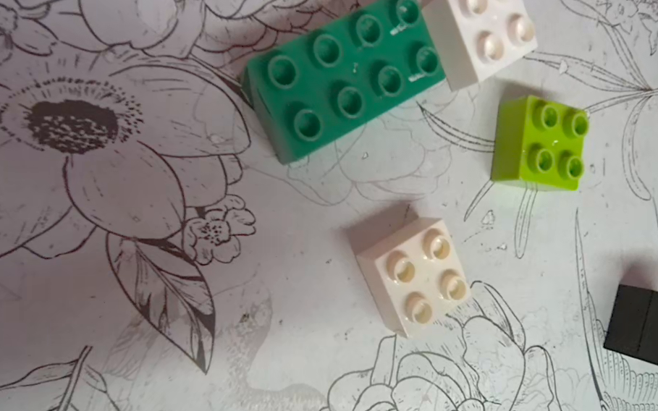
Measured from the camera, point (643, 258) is 23cm away.
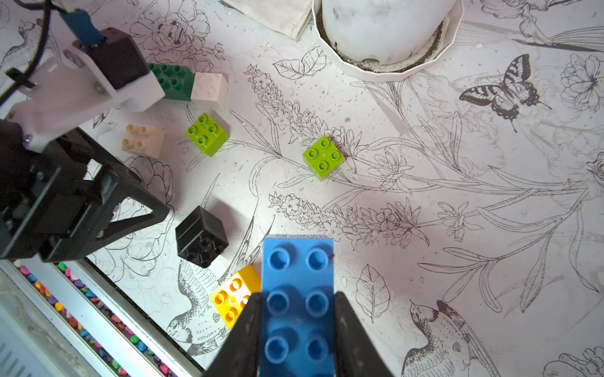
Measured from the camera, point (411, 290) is 21cm away.
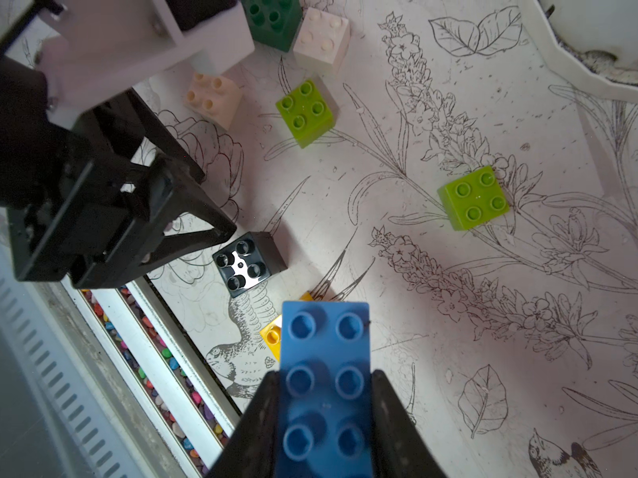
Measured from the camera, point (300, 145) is 21cm away.
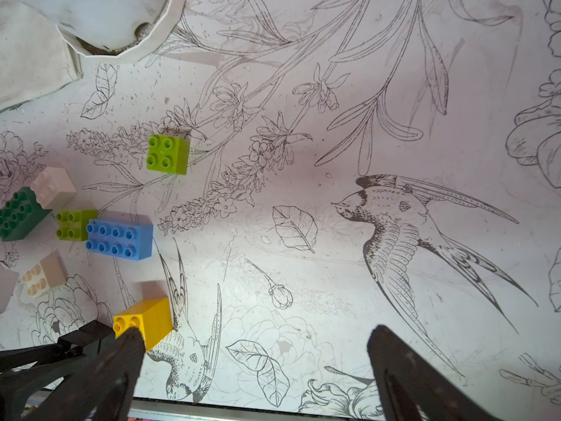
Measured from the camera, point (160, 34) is 22cm away.
